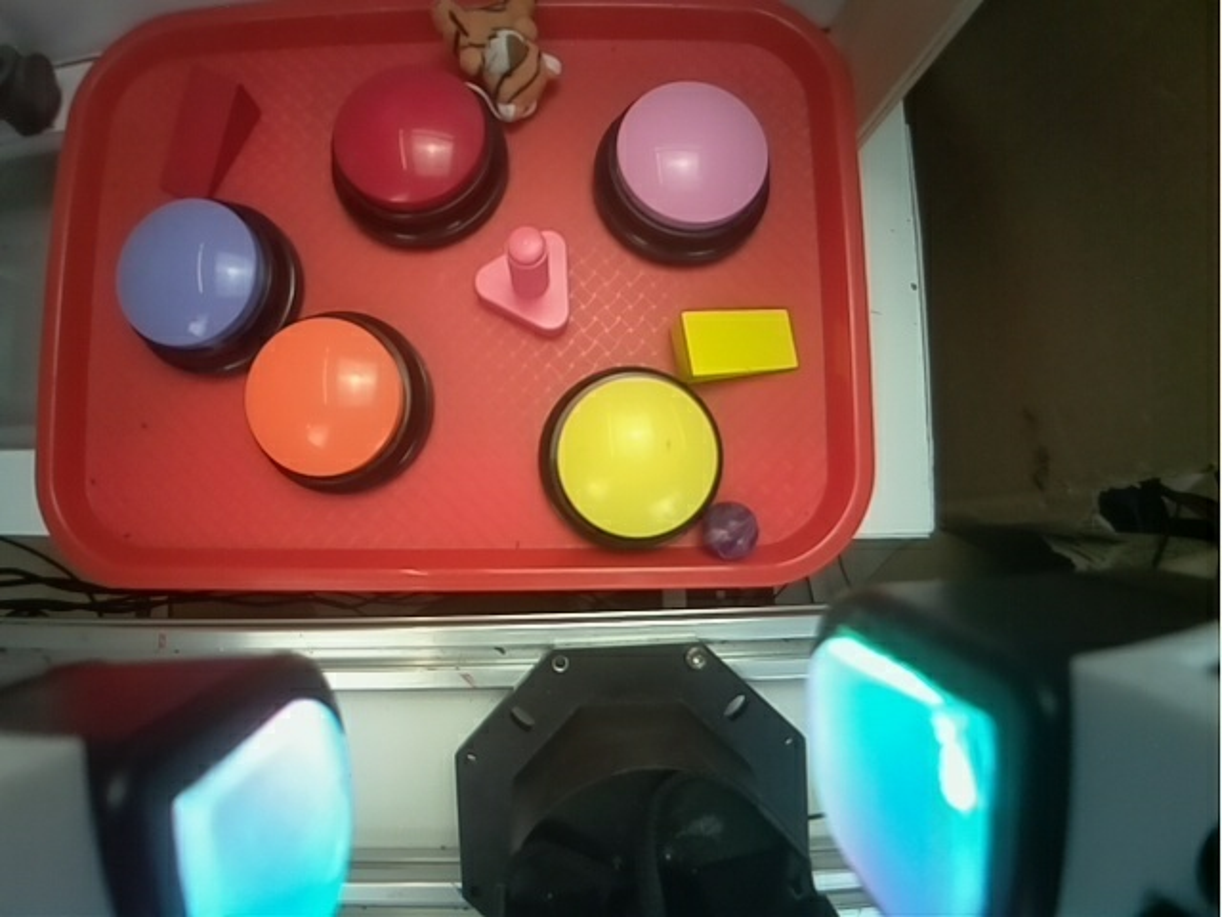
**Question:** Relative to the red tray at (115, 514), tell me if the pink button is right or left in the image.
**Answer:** right

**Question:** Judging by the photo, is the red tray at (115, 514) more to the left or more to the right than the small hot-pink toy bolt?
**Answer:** left

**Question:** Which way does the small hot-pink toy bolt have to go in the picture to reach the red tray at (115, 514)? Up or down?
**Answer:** down

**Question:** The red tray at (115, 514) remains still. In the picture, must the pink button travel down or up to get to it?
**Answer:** down

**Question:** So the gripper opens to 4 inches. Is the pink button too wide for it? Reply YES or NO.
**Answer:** NO

